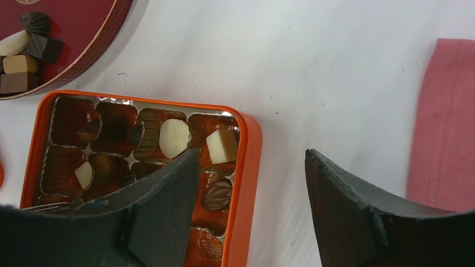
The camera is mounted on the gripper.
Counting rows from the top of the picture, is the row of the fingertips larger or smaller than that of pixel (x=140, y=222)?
The row number is smaller for the fingertips.
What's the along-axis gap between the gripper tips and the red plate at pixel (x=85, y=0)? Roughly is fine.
205 millimetres from the fingertips.
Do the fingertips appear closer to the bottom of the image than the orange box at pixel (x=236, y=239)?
No.
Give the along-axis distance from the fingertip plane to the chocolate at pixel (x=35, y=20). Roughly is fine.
It's 184 millimetres.
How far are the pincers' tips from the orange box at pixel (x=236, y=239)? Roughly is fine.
About 81 millimetres from the orange box.
